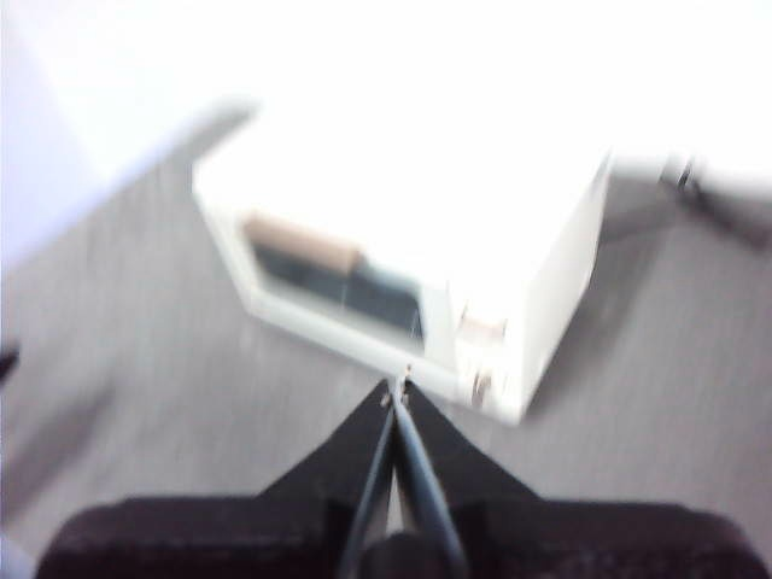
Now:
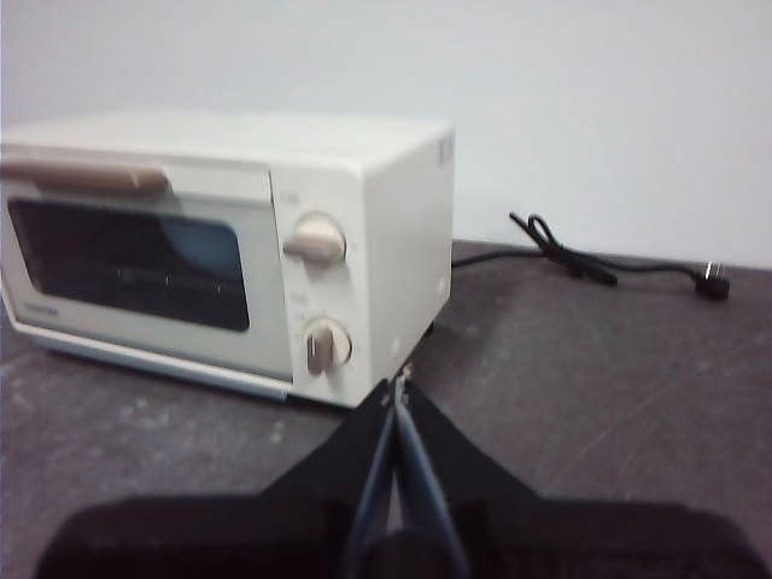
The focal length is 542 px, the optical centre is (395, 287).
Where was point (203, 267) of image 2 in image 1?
[389, 311]
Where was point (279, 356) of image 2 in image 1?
[448, 378]
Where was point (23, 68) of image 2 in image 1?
out of view
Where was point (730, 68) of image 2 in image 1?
out of view
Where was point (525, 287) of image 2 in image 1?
[666, 251]
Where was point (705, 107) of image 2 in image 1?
out of view
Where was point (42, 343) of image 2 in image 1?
[267, 326]
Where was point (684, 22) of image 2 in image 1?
out of view
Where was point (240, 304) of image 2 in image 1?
[419, 338]
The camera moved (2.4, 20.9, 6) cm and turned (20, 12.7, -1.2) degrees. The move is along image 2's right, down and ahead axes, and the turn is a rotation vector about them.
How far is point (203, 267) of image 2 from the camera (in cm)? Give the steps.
Match in image 1: (389, 311)
Lens distortion: small
With the camera's turn undone = (389, 311) rotated by (-20, -12.7, 1.2) degrees = (257, 515)
Parallax in y = 515 − 267 = 248 px
Pixels from centre = 515 − 287 = 228 px
Depth = (focal length × move down − pixels from centre × move ahead) / parallax = (542 × 20.9 − 228 × 6) / 248 = (11327.8 − 1368) / 248 = 9959.8 / 248 = 40.2 cm
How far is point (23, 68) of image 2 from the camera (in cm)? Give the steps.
Match in image 1: out of view, so can't triangulate
Depth by eye ≈ 93.0 cm
